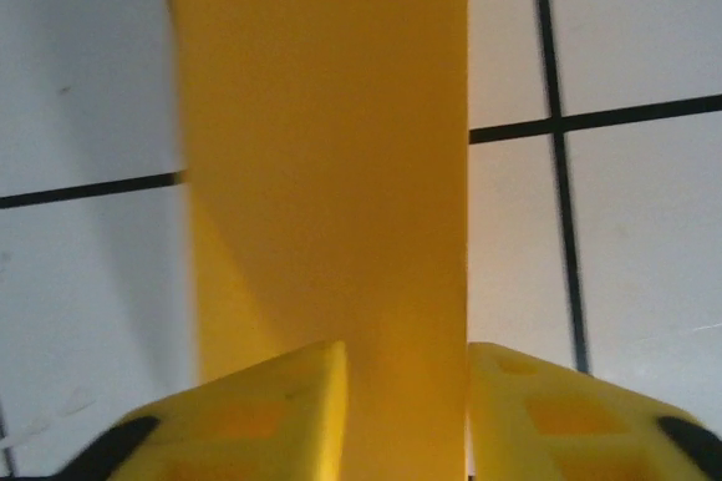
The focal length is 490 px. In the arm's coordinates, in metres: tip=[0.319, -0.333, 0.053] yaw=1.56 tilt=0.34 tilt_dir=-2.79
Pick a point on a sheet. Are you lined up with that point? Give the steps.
Sheet: pixel (324, 132)
Spot straight below the gripper: (421, 289)
Gap right in the image ≈ -0.027 m
Gap up in the image ≈ 0.042 m
Image right, in the arm's axes = (cos(yaw), sin(yaw)) = (cos(1.56), sin(1.56)) = (0.011, 1.000)
Image up, in the arm's axes = (-sin(yaw), cos(yaw)) = (-1.000, 0.011)
Move = gap right × image right + gap up × image up = -0.027 × (0.011, 1.000) + 0.042 × (-1.000, 0.011) = (-0.042, -0.027) m
Goal = tip + move = (0.319, -0.333) + (-0.042, -0.027) = (0.277, -0.360) m
Distance to move = √((-0.042)² + (-0.027)²) = 0.050 m
Lined up (within 0.02 m)? 0.050 ≥ 0.02, so no
